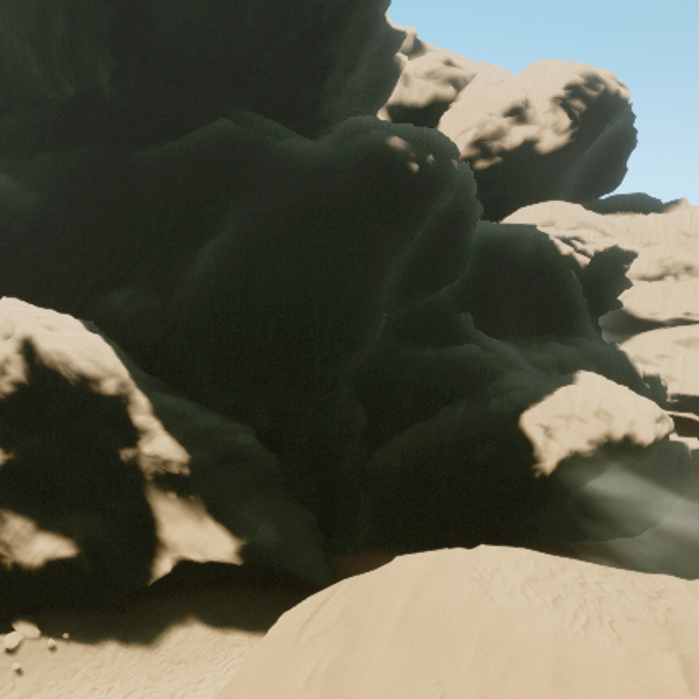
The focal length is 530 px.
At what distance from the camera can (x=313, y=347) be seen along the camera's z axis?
34372mm

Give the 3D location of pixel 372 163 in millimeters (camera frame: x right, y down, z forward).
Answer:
(1262, -11519, 34579)

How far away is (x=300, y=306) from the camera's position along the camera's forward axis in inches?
1302

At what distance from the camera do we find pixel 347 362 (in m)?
35.6

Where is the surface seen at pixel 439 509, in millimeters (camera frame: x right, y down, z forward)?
(4924, 8961, 29256)

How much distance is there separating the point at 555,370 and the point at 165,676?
32.0m

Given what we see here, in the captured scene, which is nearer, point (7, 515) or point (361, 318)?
point (7, 515)

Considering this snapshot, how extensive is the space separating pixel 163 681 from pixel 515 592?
16519 millimetres

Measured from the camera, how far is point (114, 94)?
138 ft

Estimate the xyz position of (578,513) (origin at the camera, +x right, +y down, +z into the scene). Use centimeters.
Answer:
(1240, 916, 2970)

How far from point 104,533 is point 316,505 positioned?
1299 cm

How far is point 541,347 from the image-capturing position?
147ft

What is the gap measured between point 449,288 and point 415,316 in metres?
5.34

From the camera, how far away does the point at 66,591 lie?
20.1 meters

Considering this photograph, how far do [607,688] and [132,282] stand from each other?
3507cm

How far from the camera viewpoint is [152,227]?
38.0 meters

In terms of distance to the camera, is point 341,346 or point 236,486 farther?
point 341,346

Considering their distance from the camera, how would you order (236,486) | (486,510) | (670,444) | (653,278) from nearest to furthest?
(236,486) → (486,510) → (670,444) → (653,278)

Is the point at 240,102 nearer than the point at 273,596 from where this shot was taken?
No

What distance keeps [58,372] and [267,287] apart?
13.4 meters

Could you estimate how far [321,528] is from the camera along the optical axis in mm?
29886

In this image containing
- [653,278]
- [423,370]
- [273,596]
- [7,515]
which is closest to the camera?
[7,515]

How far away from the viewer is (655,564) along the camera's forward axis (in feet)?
108
